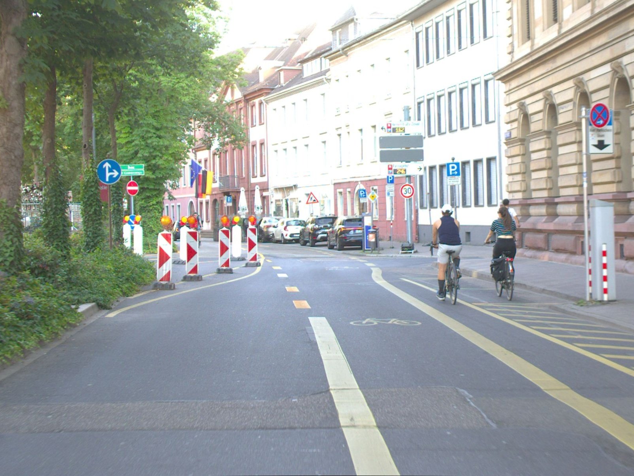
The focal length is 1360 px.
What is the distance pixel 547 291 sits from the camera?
1065 inches

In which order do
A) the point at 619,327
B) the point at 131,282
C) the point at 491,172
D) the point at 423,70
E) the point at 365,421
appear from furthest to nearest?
the point at 423,70
the point at 491,172
the point at 131,282
the point at 619,327
the point at 365,421

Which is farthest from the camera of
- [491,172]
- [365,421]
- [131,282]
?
[491,172]

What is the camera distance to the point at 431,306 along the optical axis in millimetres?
22369

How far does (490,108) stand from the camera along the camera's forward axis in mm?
58626

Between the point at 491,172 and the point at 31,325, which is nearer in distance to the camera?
the point at 31,325

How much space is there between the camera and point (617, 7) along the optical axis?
30895 mm

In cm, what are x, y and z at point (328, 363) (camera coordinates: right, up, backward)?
(11, -125, -1358)

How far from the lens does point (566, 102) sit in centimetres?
3642

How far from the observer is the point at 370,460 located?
839 centimetres

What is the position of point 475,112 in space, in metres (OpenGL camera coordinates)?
(7.11, 5.58, -60.76)

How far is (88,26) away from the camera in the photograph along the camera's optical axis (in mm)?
23320

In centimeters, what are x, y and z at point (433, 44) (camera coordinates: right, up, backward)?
(582, 955, -6752)

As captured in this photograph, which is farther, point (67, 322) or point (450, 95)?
point (450, 95)

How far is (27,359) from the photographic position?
13.9m

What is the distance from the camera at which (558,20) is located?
37.1 metres

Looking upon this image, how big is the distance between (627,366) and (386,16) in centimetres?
6785

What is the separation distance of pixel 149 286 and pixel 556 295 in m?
8.05

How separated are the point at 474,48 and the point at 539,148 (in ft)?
67.7

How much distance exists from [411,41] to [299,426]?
62543 mm

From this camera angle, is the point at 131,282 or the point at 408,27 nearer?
the point at 131,282

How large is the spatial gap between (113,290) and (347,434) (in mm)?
13867

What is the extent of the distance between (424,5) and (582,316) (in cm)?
4848
